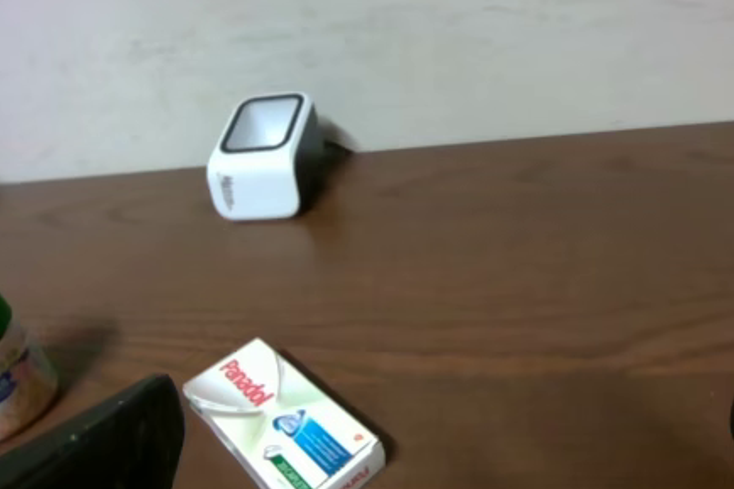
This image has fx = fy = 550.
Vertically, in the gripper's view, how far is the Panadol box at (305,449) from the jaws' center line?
Down by 0.138 m.
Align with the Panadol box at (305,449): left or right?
Left.
